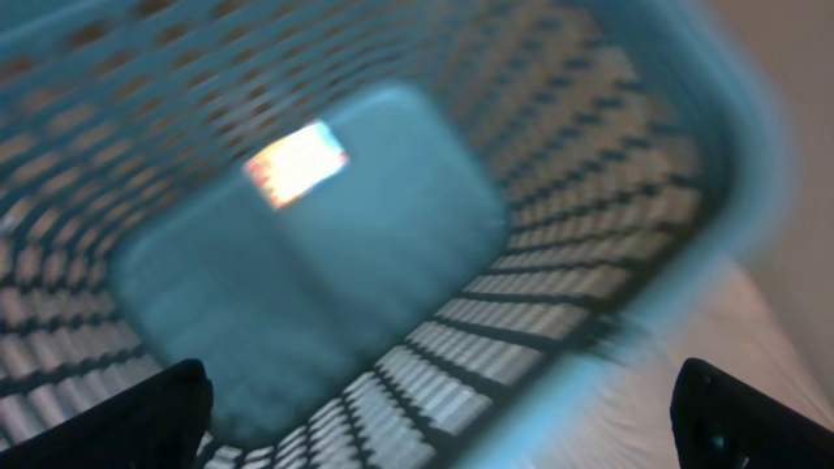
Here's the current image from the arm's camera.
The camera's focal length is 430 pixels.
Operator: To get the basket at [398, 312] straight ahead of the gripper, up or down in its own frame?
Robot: Go down.
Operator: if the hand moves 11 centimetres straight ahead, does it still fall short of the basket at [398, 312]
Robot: Yes.
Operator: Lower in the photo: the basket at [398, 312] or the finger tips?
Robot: The finger tips are lower in the photo.
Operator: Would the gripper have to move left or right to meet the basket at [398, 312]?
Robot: Easy: left.
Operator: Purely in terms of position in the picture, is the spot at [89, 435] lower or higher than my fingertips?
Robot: In the picture, the spot at [89, 435] appears lower than the fingertips.
